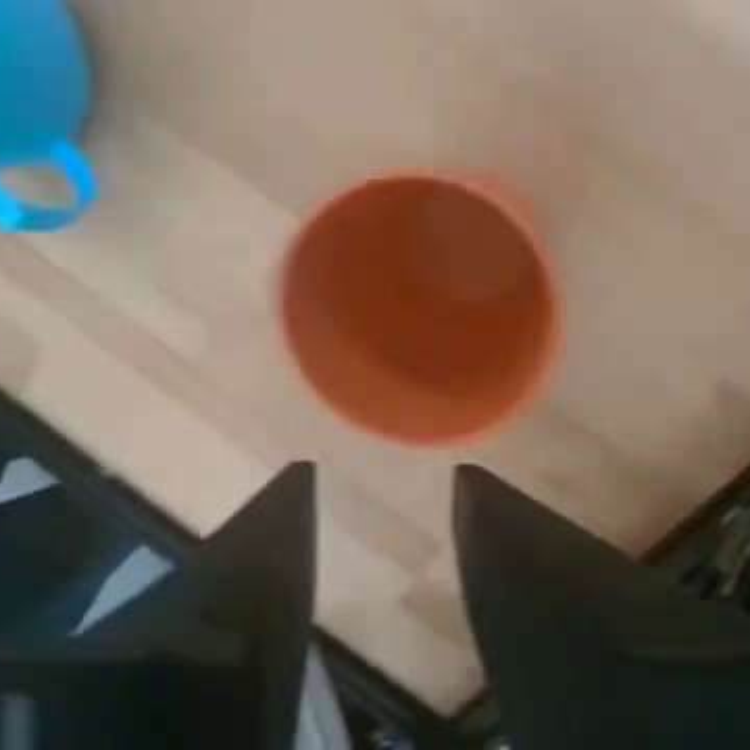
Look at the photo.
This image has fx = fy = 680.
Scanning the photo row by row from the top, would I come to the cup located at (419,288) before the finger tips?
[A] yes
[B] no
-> [A] yes
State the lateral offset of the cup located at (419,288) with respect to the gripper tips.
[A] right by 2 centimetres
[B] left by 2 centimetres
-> [A] right by 2 centimetres
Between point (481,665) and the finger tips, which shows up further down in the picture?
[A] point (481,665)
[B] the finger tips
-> [A] point (481,665)
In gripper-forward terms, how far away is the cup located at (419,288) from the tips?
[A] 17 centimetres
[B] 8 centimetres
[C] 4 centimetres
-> [A] 17 centimetres
